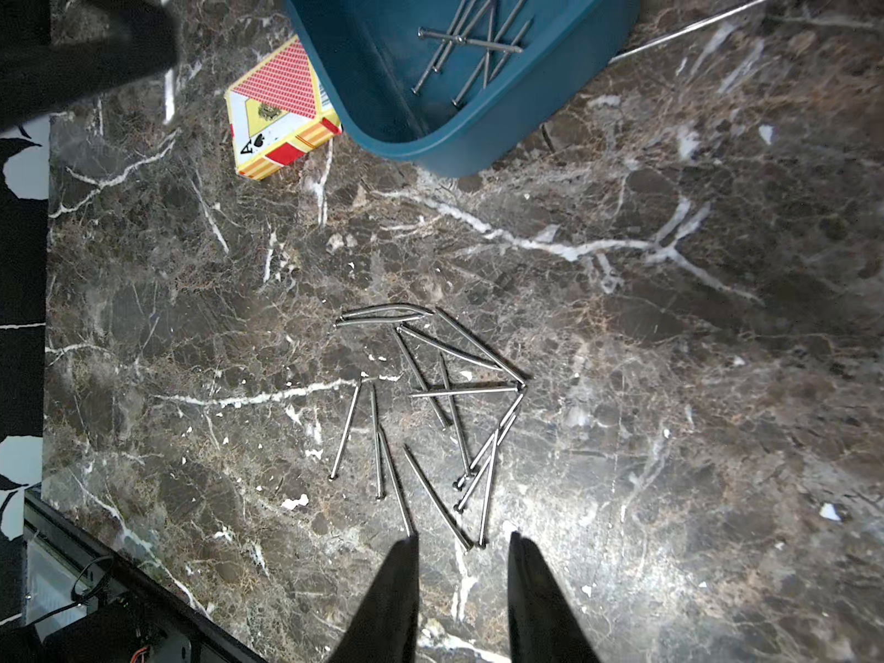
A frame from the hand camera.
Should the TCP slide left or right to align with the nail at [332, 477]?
left
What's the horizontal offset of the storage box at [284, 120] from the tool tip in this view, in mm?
left by 128 millimetres
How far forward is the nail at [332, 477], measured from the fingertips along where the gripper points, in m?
0.144 metres
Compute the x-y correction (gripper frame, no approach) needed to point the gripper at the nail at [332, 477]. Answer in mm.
left by 96 millimetres, down by 123 millimetres
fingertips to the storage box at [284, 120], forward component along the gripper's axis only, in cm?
24.1 centimetres
